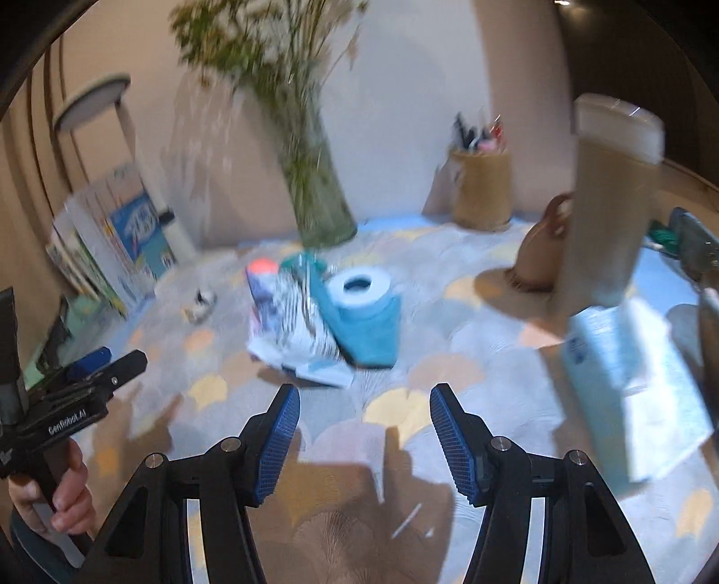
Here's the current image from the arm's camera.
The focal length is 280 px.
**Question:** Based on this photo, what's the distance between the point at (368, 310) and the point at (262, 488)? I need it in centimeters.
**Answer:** 21.0 cm

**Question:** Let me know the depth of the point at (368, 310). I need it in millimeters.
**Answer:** 265 mm

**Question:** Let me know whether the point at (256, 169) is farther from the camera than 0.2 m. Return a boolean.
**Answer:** True

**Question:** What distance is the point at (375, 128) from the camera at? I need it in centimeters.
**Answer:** 35.3 cm

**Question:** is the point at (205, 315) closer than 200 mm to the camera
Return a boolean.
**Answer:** False

